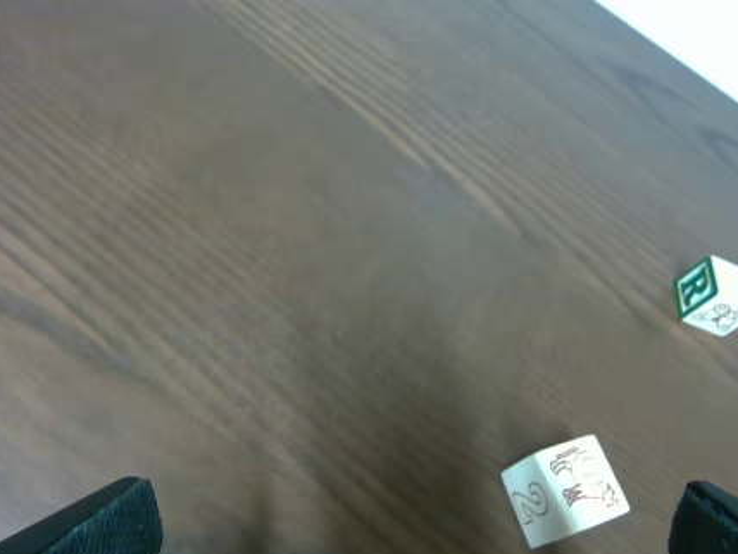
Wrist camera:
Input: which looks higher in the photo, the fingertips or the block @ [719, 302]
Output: The block @ [719, 302].
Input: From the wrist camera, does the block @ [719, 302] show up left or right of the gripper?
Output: Right.
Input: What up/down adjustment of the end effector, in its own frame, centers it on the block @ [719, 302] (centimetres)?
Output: 6 cm down.
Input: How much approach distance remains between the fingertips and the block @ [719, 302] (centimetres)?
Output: 20 cm.
